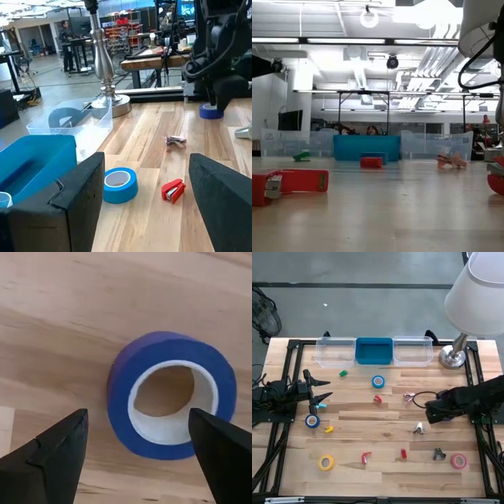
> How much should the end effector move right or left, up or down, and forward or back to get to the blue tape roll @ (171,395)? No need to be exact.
Right: 0.02 meters, up: 0.00 meters, forward: 0.02 meters.
